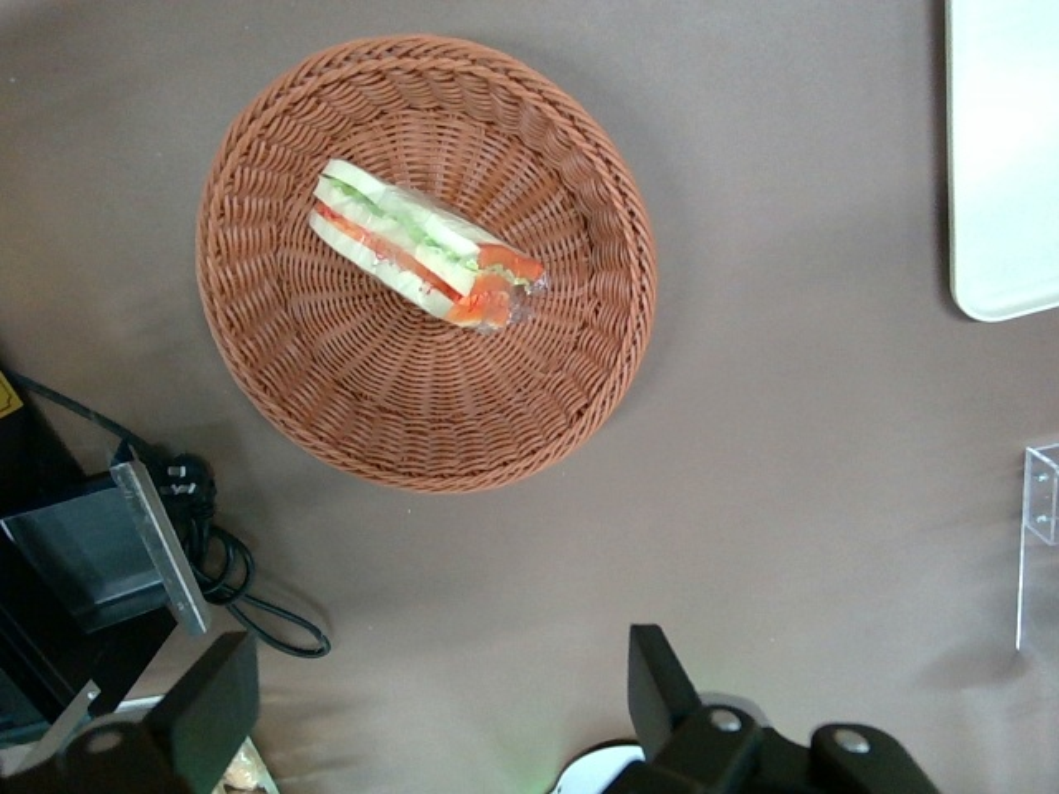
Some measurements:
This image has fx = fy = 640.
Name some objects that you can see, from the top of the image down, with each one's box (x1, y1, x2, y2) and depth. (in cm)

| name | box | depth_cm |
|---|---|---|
| white tray | [946, 0, 1059, 321] | 39.8 |
| brown wicker basket | [197, 36, 655, 491] | 48.5 |
| wrapped sandwich | [309, 160, 546, 331] | 34.2 |

